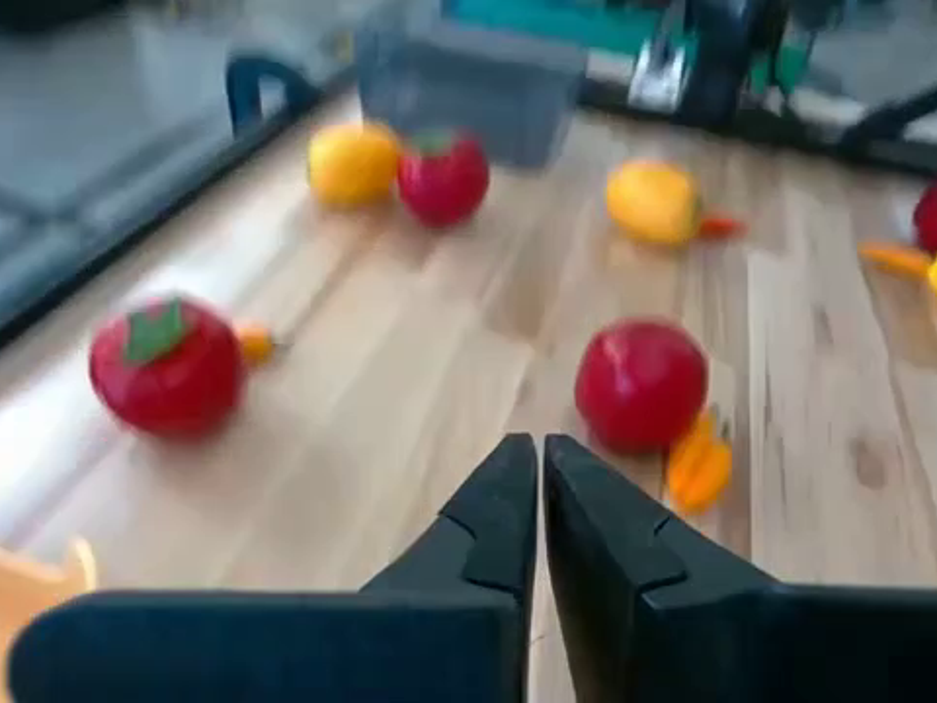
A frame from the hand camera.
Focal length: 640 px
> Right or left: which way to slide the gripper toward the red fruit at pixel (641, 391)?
right
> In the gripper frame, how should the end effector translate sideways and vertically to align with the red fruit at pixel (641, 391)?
right: 64 mm / down: 65 mm
